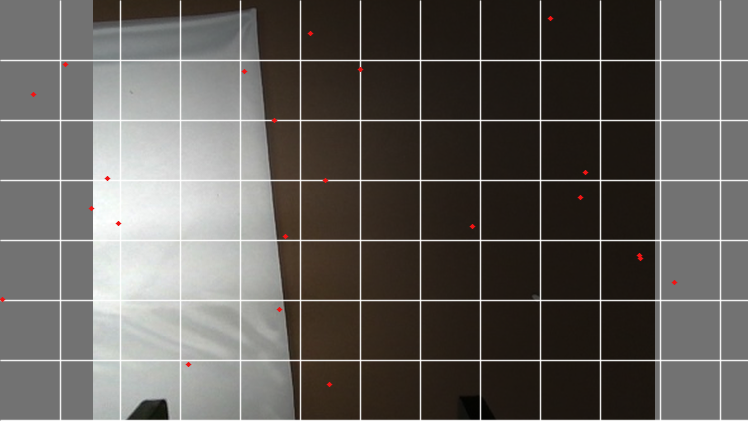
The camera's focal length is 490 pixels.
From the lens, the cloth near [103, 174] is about 54.9 cm away.
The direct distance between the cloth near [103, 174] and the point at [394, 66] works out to 35.6 cm.
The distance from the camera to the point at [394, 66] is 56.4 cm.
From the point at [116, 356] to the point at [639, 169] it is 66.3 cm.
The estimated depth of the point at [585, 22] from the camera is 57.4 cm.
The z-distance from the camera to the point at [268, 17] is 54.9 cm.
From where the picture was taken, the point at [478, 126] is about 57.7 cm away.
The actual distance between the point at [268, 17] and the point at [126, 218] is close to 28.3 cm.
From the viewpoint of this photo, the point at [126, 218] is 55.5 cm away.
